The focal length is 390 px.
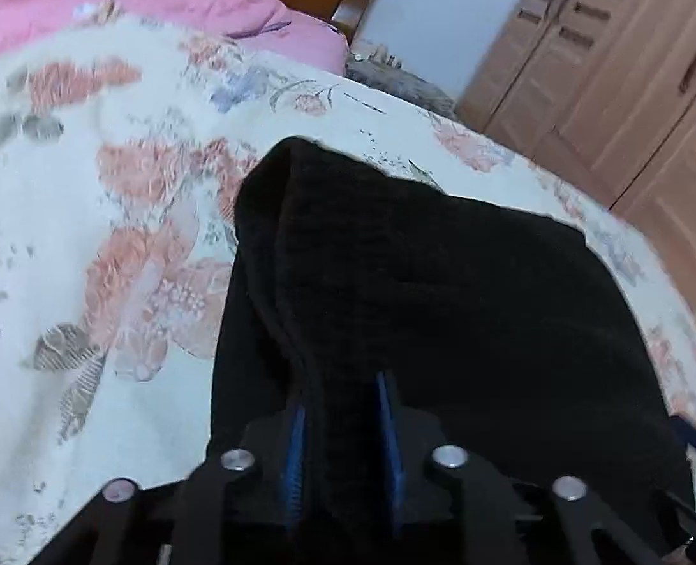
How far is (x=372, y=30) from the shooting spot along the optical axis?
4.977 ft

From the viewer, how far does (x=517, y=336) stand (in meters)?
0.162

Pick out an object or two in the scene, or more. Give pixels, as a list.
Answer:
- pants [450,316]

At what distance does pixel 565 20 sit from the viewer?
1.013 m

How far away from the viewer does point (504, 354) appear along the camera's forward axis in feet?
0.496

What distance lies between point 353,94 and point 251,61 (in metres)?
0.134

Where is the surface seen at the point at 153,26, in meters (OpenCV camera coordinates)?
(-0.259, -0.345, 0.398)

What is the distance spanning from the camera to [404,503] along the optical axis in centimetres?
6.6

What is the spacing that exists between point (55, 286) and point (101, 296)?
0.083 ft

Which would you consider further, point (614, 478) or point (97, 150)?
point (97, 150)

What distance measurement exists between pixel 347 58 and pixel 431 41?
1.557 feet

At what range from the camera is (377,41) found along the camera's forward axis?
5.109 feet

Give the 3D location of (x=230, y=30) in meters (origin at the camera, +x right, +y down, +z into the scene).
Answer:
(-0.271, -0.587, 0.752)

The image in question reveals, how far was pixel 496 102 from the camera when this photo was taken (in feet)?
4.572

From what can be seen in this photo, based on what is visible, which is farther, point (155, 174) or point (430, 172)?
point (430, 172)

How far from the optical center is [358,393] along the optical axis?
0.112m

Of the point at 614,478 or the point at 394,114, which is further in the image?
the point at 394,114

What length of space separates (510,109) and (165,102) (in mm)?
1350
